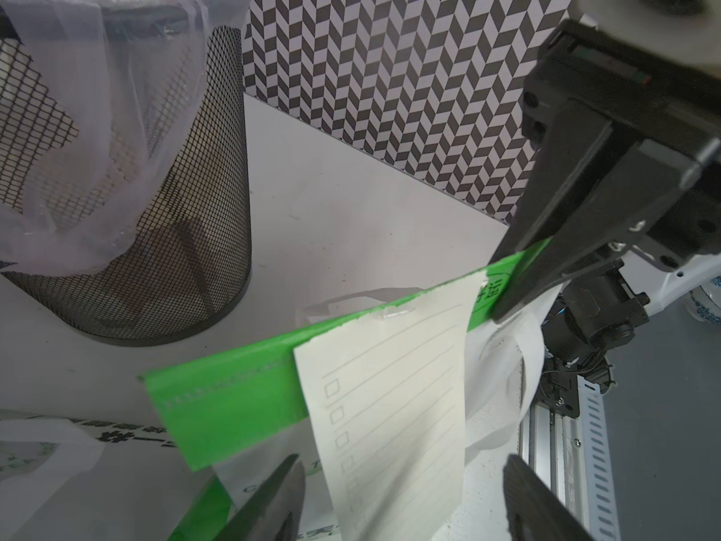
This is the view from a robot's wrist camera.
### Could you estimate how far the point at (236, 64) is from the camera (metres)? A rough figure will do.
The point at (236, 64) sits about 0.21 metres away.

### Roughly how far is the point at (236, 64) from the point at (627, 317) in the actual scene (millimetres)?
Just about 409 millimetres.

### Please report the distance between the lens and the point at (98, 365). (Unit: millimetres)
It's about 313 millimetres away.

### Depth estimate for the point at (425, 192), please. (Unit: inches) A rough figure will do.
Depth: 23 inches.

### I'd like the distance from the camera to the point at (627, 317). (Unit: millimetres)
The point at (627, 317) sits about 293 millimetres away.

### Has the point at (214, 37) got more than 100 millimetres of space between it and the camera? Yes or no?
Yes

